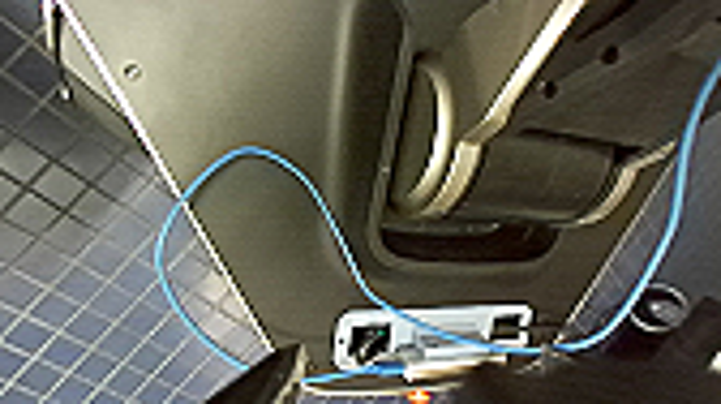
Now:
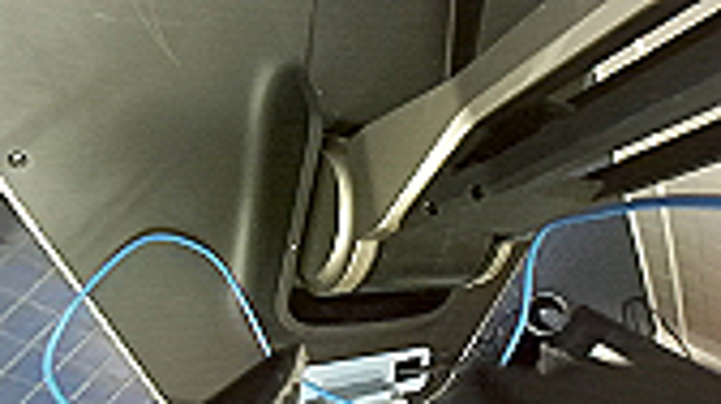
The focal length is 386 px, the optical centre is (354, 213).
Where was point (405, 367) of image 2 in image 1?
[504, 323]
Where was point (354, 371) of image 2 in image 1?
[446, 320]
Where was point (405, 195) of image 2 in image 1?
[517, 77]
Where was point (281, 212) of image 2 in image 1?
[371, 133]
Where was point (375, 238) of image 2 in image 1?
[478, 140]
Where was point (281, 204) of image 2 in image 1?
[371, 123]
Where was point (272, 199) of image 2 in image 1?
[362, 119]
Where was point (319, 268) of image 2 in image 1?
[411, 188]
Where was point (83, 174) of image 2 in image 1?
[187, 88]
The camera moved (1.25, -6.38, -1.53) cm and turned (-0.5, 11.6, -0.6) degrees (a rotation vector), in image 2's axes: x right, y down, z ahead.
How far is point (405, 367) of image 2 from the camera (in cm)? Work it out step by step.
Match in image 1: (504, 323)
Lens distortion: small
Corrected for the turn = (504, 323) rotated by (0.5, -11.6, 0.6) degrees = (418, 315)
Shift in y = 315 - 367 = -52 px
Pixels from centre = 315 - 213 = 102 px
Depth = (focal length × move down - pixels from centre × move ahead) / shift = (386 × (-6.38) - 102 × (-1.53)) / (-52) = (-2462.68 - (-156.06)) / (-52) = -2306.62 / (-52) = 44.4 cm
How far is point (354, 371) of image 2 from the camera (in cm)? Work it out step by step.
Match in image 1: (446, 320)
Lens distortion: small
Corrected for the turn = (446, 320) rotated by (0.5, -11.6, 0.6) degrees = (365, 314)
Shift in y = 314 - 371 = -57 px
Pixels from centre = 314 - 213 = 101 px
Depth = (focal length × move down - pixels from centre × move ahead) / shift = (386 × (-6.38) - 101 × (-1.53)) / (-57) = (-2462.68 - (-154.53)) / (-57) = -2308.15 / (-57) = 40.5 cm
